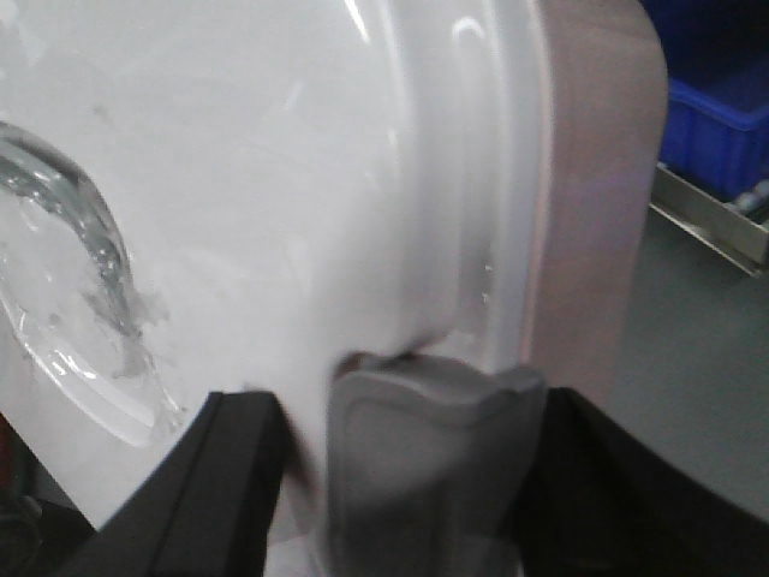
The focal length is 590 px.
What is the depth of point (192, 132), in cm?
10.6
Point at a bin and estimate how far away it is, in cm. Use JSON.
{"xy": [240, 180], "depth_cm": 9.9}
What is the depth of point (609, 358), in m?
0.125
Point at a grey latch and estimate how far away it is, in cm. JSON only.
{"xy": [427, 470], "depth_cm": 8.5}
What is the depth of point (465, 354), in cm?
9.7
